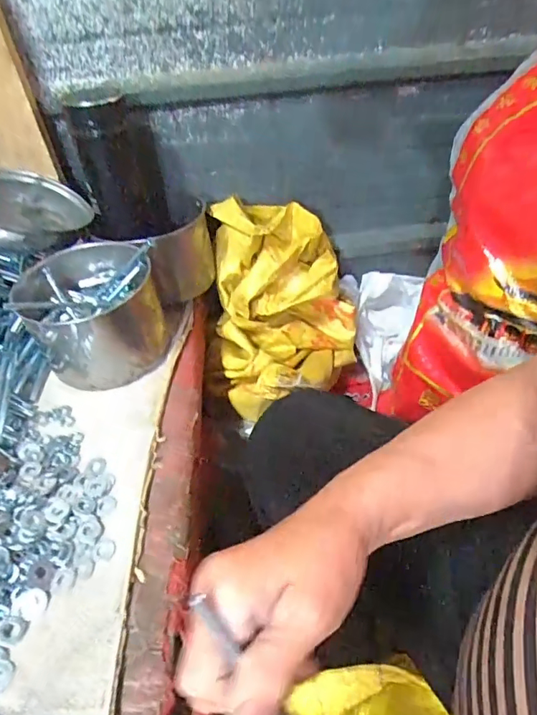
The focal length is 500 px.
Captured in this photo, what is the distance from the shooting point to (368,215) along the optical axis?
70.1 centimetres

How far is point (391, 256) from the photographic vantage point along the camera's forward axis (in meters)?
0.74

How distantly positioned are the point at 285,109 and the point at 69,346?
1.165 feet

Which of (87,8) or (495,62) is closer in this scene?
(87,8)

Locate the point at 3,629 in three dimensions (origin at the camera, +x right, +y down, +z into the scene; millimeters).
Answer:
(-179, 185, 342)

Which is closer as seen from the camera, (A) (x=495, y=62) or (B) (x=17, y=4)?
(B) (x=17, y=4)

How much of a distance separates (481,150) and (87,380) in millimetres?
464

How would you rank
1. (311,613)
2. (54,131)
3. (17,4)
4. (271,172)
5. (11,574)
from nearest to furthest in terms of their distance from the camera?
(311,613) → (11,574) → (17,4) → (54,131) → (271,172)

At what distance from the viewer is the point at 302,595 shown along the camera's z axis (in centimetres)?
23.6

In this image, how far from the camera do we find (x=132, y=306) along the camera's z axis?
501 millimetres

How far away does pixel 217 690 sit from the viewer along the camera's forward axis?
0.22m

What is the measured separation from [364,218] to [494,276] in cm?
26.8

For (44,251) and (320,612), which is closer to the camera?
(320,612)

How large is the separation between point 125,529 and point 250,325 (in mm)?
318

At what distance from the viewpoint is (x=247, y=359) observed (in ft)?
2.03

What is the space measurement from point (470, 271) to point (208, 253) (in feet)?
0.99

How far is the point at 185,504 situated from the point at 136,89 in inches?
17.24

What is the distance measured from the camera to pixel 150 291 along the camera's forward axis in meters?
0.51

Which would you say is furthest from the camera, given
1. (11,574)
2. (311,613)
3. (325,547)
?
(11,574)

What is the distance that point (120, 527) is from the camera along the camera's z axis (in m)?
0.39

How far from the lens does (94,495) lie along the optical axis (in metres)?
0.42

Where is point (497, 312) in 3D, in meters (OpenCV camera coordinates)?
(0.223, -0.043, 0.483)

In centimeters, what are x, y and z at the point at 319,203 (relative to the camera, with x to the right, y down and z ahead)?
(6.9, -20.6, 67.2)
